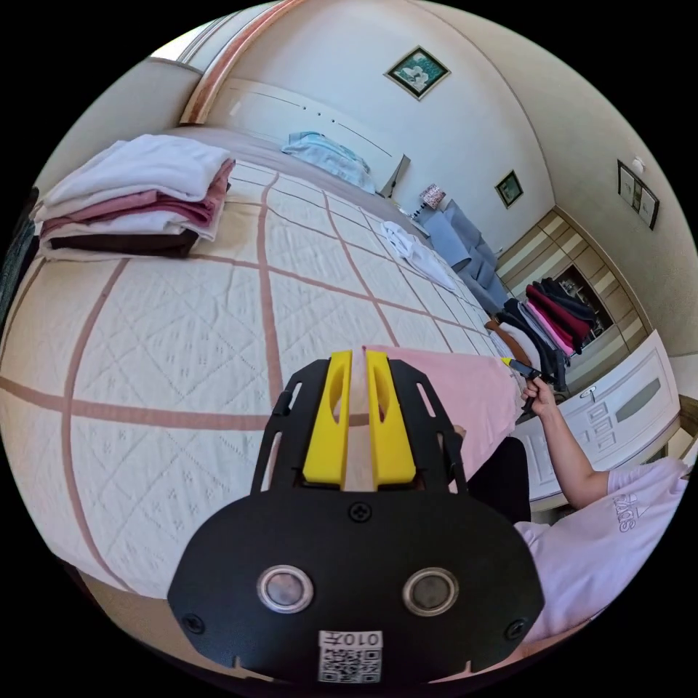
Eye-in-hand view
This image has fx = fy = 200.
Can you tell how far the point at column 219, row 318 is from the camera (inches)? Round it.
6 inches
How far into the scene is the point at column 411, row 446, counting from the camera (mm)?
70 millimetres
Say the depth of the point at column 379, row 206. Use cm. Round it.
105 centimetres
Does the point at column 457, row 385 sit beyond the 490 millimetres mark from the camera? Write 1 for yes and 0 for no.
0
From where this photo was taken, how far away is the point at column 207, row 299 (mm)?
162 millimetres
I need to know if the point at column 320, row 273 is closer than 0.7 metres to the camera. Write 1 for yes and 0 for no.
1
